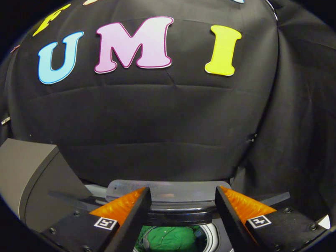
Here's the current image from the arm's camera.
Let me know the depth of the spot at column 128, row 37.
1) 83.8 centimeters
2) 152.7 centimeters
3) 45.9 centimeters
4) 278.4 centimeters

3

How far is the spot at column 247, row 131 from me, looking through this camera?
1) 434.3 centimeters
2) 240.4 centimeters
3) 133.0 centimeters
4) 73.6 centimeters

4

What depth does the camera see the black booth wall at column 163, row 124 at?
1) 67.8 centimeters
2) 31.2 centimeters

1

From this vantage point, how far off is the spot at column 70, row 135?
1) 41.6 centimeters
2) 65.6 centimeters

2

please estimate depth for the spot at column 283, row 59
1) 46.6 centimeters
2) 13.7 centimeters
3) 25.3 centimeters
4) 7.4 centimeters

1

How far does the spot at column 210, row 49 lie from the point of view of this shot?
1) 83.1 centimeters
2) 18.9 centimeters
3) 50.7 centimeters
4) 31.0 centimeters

3

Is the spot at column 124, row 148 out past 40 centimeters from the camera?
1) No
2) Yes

2

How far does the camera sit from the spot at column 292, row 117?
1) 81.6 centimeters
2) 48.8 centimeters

2

